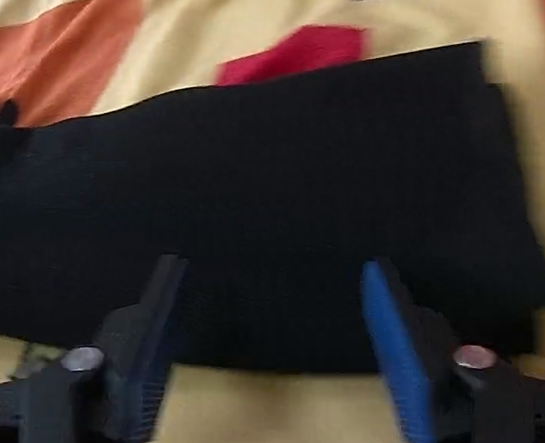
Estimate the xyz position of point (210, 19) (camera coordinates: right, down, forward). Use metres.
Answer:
(-0.038, -0.119, 0.264)

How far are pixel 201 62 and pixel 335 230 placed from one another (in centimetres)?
15.0

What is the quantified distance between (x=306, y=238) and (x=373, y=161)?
0.032 m

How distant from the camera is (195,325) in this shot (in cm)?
15.0

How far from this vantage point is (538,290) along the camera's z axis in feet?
0.368

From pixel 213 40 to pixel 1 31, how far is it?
233 mm

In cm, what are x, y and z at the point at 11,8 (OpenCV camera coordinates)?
(-23.2, -17.8, 34.4)

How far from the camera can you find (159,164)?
183 mm

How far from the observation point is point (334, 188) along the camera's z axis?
14.8 centimetres

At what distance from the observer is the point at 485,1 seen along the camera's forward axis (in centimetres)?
19.8

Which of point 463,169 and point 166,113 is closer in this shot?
point 463,169

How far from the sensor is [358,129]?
15.5 centimetres

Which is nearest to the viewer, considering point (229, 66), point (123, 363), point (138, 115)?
point (123, 363)

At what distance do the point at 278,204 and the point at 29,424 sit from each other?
105 mm

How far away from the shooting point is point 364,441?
12.6cm

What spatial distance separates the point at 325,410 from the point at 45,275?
0.388 feet

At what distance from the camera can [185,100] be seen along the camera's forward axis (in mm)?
198

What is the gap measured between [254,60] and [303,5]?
0.049 meters

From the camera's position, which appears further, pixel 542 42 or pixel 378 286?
pixel 542 42

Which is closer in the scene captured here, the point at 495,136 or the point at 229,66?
the point at 495,136

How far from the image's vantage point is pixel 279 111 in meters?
0.174

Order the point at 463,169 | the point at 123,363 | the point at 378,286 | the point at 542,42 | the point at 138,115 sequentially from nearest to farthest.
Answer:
the point at 123,363, the point at 378,286, the point at 463,169, the point at 542,42, the point at 138,115

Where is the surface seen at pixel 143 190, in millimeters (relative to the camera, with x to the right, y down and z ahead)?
(-49, -11, 179)
